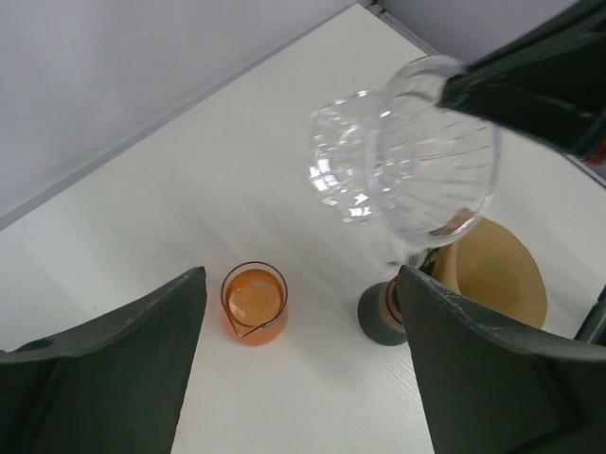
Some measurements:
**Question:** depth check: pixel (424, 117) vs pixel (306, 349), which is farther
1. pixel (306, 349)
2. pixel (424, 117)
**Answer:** 1

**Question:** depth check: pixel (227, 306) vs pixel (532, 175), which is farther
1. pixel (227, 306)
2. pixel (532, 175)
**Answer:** 2

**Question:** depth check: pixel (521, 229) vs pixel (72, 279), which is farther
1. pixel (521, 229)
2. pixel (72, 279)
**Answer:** 1

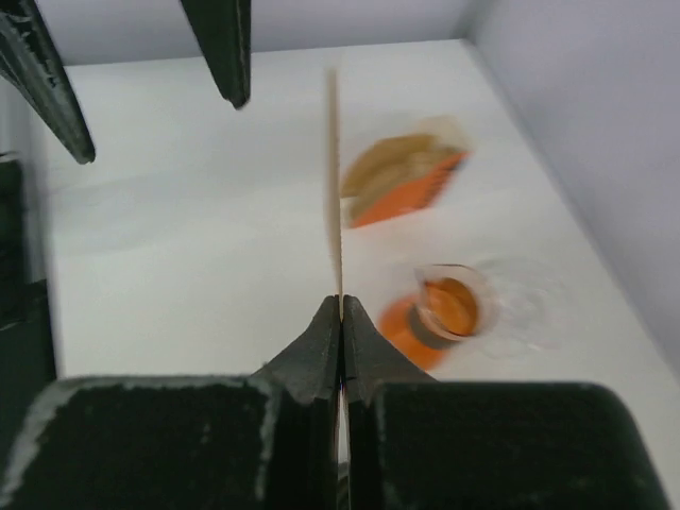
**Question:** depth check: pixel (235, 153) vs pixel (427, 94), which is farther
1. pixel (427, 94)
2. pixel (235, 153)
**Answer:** 1

